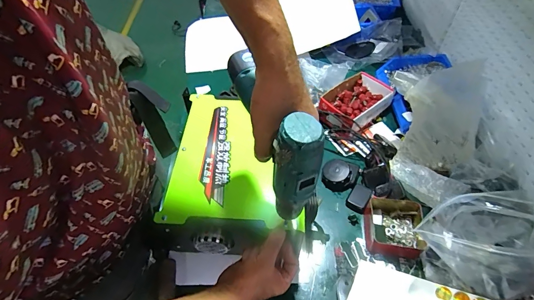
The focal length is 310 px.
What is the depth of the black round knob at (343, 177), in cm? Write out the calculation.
Endpoints: (321, 174), (358, 174)
Physical span: about 8.4 cm
Span in the image = 358 - 321 = 37 px
Distance from the camera = focal length * physical span / span in the image = 310 * 8.4 / 37 = 70.4 cm
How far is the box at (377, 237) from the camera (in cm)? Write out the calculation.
Endpoints: (363, 217), (422, 217)
Physical span: about 11.8 cm
Span in the image = 422 - 363 = 59 px
Distance from the camera = focal length * physical span / span in the image = 310 * 11.8 / 59 = 62.0 cm
